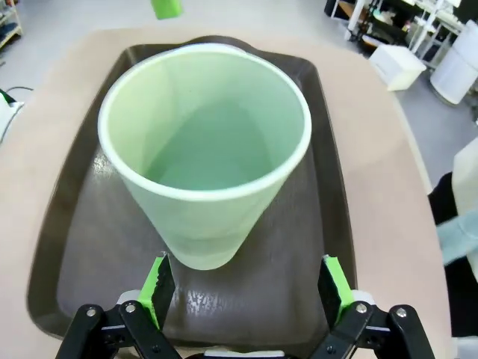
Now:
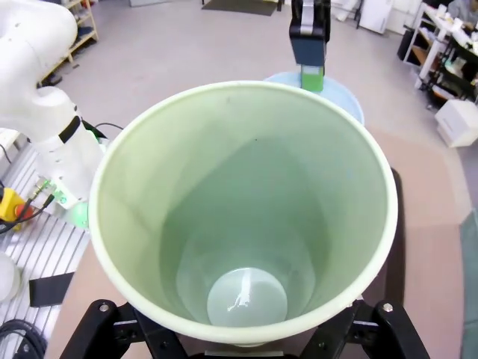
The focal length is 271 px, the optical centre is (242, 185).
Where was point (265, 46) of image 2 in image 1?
[187, 15]
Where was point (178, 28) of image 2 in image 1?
[100, 10]
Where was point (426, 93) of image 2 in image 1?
[356, 43]
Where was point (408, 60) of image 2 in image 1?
[335, 15]
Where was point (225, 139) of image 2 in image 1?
out of view
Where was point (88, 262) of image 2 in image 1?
out of view
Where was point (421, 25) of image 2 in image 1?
out of view
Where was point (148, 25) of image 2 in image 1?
[70, 11]
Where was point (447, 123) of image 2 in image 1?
[381, 68]
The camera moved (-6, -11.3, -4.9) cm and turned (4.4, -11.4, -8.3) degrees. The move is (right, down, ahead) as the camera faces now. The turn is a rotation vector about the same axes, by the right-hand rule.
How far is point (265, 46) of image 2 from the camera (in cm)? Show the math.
In image 1: (187, 15)
Lens distortion: too large to triangulate
Estimated depth ~ 230.1 cm
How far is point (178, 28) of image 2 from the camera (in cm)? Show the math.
In image 1: (100, 10)
Lens distortion: too large to triangulate
Estimated depth ~ 251.8 cm
